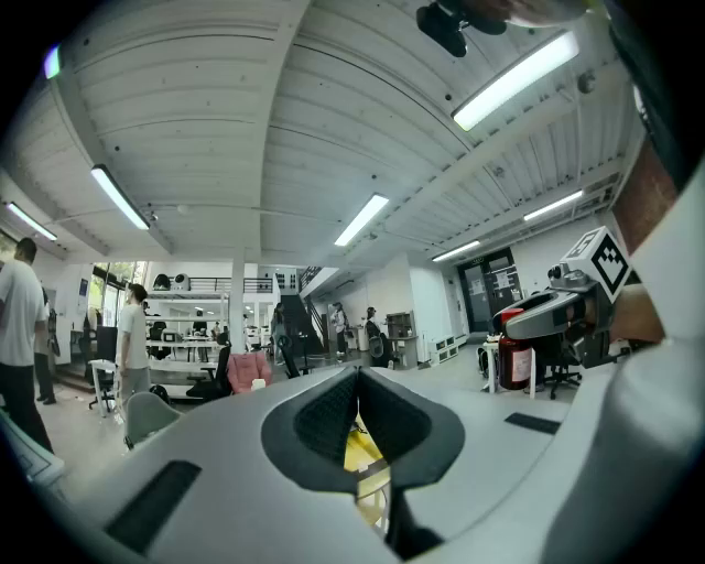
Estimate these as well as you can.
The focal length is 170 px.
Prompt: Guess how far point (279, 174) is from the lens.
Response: 1582 millimetres

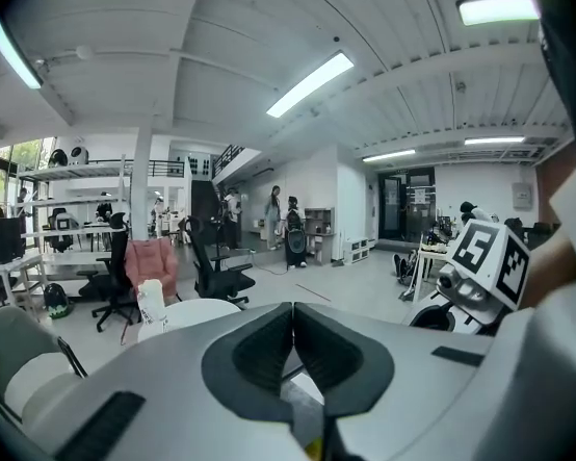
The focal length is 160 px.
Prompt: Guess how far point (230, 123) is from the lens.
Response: 2448 millimetres

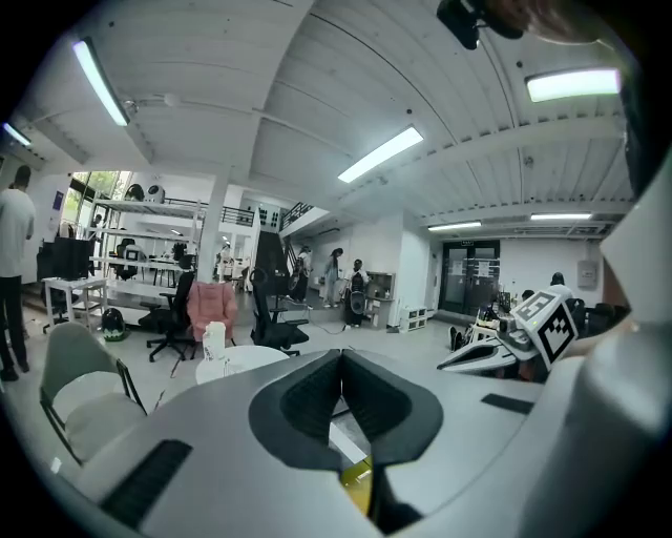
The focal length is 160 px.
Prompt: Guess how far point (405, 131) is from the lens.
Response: 1066 millimetres

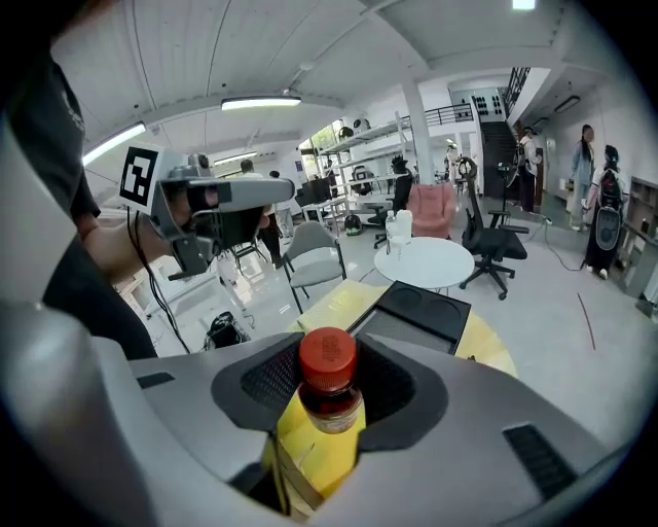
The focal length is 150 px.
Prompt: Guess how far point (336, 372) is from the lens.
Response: 73 millimetres

